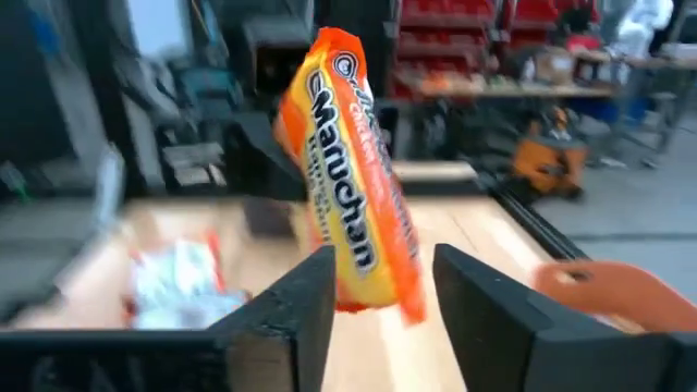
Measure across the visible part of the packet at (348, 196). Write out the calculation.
Physical size ≈ 12.2 cm
Edges: (307, 54), (380, 306)
Size in pixels = √((380 - 307)² + (306 - 54)²) = 262 px
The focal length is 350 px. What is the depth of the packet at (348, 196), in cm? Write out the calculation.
Depth = focal length · physical size / size in pixels = 350 · 12.2 / 262 = 16.3 cm
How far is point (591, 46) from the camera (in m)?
3.227
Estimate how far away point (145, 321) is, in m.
0.343
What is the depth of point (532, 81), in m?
3.184
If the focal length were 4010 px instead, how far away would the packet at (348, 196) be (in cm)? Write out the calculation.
Depth = focal length · physical size / size in pixels = 4010 · 12.2 / 262 = 186.7 cm
